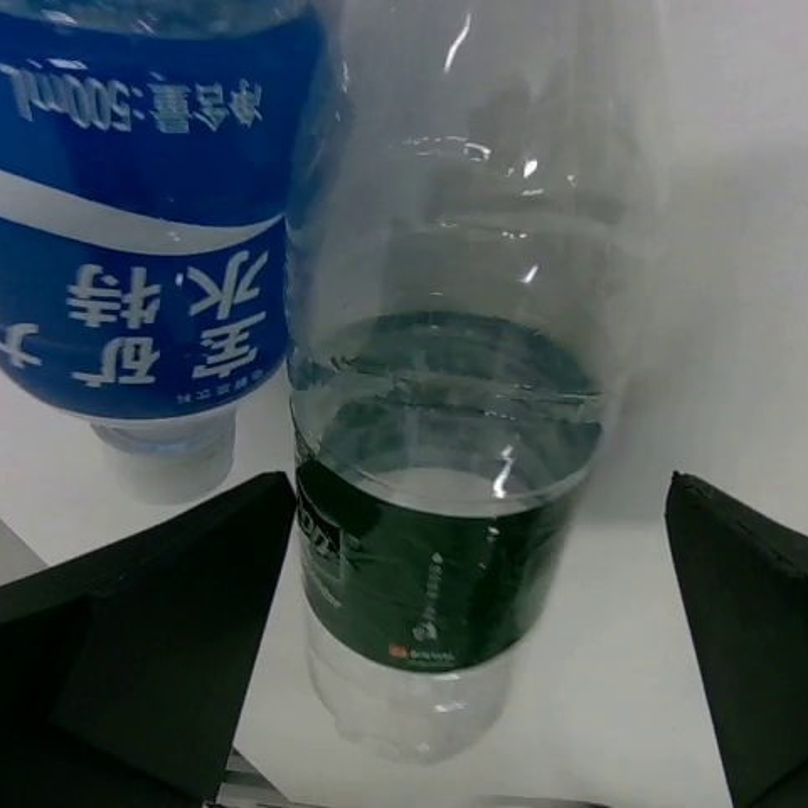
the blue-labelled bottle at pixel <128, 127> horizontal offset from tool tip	Left by 44 millimeters
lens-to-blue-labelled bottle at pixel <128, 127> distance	88 millimeters
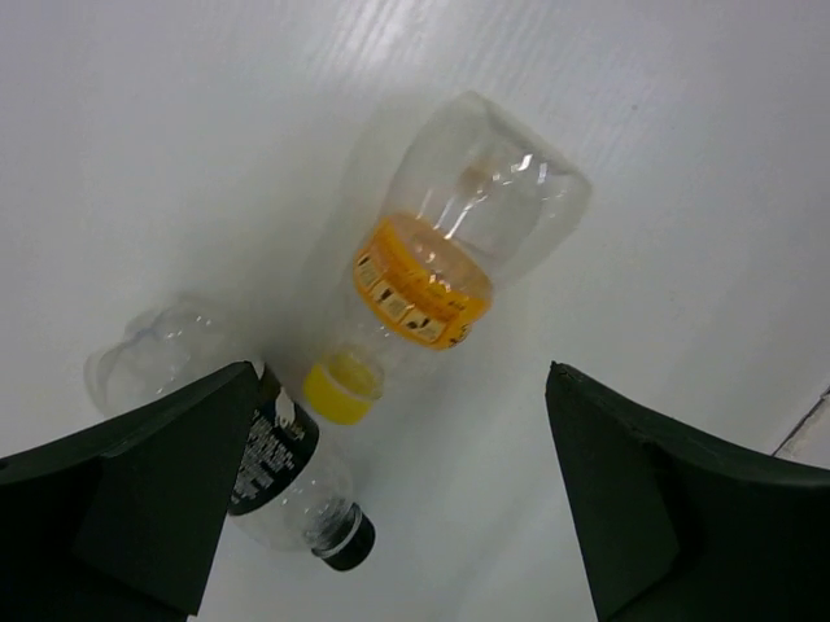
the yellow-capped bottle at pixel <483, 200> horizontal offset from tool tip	Right by 36 millimeters
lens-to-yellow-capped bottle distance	228 millimeters
